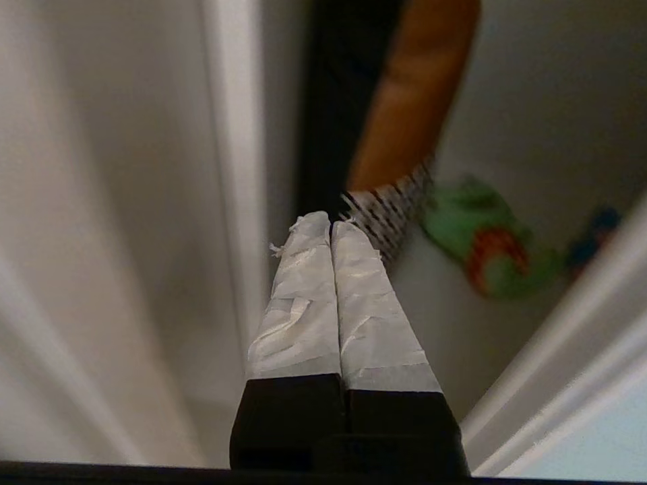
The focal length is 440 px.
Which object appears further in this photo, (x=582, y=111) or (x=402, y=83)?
(x=582, y=111)

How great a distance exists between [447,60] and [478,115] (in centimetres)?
44.4

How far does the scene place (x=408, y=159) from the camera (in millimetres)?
350

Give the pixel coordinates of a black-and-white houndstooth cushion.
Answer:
(391, 209)

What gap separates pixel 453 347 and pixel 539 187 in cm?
35.1

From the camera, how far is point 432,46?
291 mm

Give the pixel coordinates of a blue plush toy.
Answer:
[593, 236]

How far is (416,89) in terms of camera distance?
308 mm

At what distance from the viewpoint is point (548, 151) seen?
731mm

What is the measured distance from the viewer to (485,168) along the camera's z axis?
2.437 ft

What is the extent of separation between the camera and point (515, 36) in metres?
0.638

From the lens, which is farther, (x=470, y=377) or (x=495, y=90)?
(x=495, y=90)

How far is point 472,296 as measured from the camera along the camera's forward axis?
55.7cm

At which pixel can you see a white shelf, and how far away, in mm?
[459, 323], 525 mm

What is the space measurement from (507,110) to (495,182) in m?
0.110

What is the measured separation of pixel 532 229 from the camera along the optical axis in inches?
25.11

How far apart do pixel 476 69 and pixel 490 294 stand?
33.5cm

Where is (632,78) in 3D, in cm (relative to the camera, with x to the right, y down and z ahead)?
(42.5, -22.7, 64.9)

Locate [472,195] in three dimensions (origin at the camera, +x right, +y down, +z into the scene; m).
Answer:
(0.205, -0.065, 0.631)

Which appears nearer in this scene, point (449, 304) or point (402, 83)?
point (402, 83)
